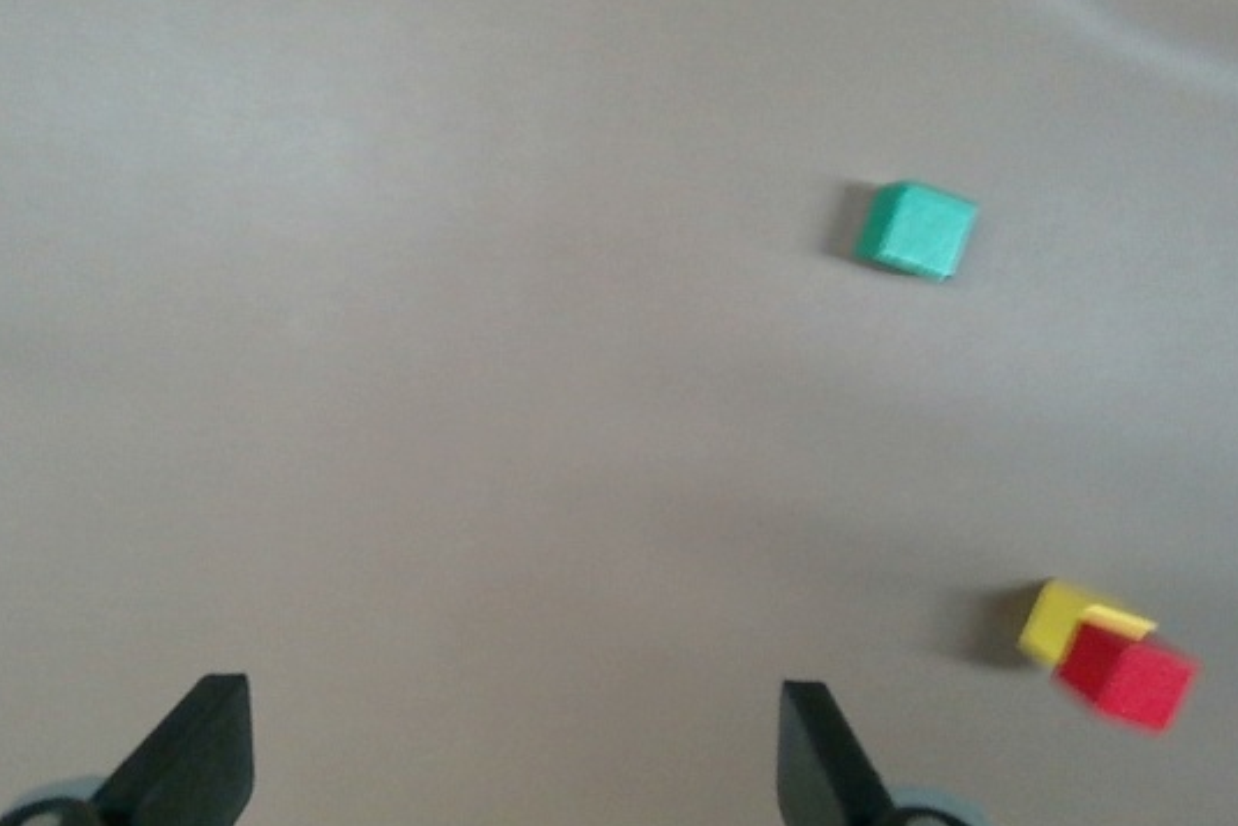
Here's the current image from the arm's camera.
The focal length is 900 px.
[request] the green cube at (919, 225), width
Roughly is fine.
[reply] Approximately 6 centimeters.
[request] Tell me the distance between the camera and the green cube at (919, 225). Roughly is fine.
[reply] Around 56 centimeters.
